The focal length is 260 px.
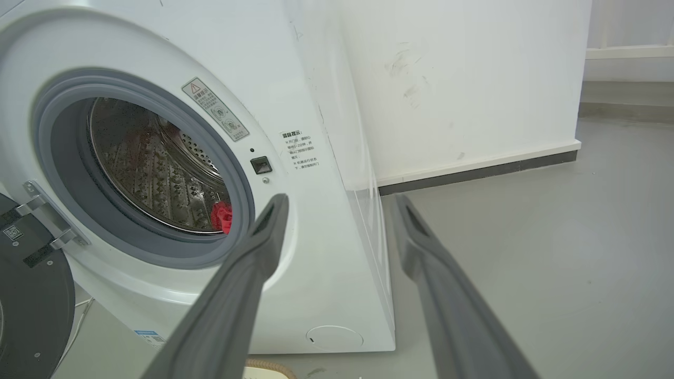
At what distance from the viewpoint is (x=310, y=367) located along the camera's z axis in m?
0.568

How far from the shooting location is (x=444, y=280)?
0.072 metres

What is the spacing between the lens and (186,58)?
26.8 centimetres

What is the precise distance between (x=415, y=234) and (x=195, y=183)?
82.6 cm

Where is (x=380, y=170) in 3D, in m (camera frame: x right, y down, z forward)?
(0.175, -0.059, 0.978)

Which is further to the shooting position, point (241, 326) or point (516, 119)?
point (516, 119)

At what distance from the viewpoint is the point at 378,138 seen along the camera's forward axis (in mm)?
912

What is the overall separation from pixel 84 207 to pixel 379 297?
522mm

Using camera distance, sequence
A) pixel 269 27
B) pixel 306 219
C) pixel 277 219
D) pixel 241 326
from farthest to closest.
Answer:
pixel 306 219
pixel 269 27
pixel 277 219
pixel 241 326

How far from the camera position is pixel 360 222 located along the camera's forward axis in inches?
14.99

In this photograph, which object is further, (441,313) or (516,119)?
(516,119)

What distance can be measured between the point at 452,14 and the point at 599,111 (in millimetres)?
866

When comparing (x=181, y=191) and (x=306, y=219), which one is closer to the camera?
(x=306, y=219)

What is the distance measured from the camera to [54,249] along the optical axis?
424 millimetres

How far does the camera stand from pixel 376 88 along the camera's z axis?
82.4 cm

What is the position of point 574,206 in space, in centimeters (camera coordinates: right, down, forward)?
(68.3, 5.8, 71.2)

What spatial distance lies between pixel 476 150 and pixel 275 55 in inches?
33.03

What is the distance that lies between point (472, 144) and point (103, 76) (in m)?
0.939

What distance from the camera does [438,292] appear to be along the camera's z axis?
0.232 ft

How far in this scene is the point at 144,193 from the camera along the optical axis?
2.172 feet

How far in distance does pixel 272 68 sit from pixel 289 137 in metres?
0.071

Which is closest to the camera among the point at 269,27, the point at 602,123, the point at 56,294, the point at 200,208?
the point at 269,27

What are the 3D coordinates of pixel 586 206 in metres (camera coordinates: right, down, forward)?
(0.711, 0.056, 0.701)
